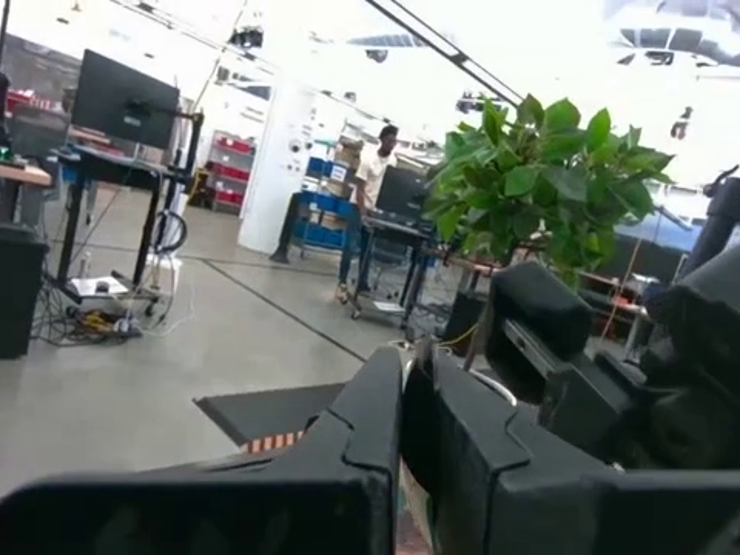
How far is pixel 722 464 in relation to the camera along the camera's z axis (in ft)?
0.50

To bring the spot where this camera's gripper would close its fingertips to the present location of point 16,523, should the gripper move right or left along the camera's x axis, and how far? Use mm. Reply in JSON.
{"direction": "left", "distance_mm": 34}

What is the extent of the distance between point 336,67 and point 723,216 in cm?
578.2

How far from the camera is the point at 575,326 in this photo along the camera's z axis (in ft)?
0.66

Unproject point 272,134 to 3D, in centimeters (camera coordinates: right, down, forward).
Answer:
(-122.4, -177.6, 620.9)

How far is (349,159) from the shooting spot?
6.40 m

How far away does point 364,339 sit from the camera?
15.069 feet

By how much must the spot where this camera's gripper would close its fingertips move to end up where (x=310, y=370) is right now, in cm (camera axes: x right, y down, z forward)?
(-42.8, 63.5, 339.0)

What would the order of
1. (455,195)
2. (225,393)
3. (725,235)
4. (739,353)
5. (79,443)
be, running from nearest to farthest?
(739,353) → (455,195) → (725,235) → (79,443) → (225,393)

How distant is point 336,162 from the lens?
251.56 inches

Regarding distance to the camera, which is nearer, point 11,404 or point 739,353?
point 739,353

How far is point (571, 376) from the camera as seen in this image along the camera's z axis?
0.19 meters

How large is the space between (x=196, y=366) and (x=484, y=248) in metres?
2.86

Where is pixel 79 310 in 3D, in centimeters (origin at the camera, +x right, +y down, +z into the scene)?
(-184.4, 21.0, 311.3)

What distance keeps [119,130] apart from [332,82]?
3529 millimetres

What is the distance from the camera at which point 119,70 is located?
3037 millimetres

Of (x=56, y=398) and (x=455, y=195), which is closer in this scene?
(x=455, y=195)

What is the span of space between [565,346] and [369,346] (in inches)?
169.42

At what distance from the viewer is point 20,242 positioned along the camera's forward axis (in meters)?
2.39

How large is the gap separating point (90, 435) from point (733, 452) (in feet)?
8.03

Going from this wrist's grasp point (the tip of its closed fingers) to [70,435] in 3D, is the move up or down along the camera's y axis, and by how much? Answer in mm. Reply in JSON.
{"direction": "down", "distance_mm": 650}

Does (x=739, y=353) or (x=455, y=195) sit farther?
(x=455, y=195)

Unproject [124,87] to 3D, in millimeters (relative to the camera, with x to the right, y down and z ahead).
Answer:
(-1543, -1193, 3091)

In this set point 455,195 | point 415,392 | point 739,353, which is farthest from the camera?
point 455,195

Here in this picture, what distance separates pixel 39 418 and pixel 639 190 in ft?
8.12

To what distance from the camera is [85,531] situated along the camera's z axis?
3.6 centimetres

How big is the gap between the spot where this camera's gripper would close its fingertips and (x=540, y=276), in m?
0.13
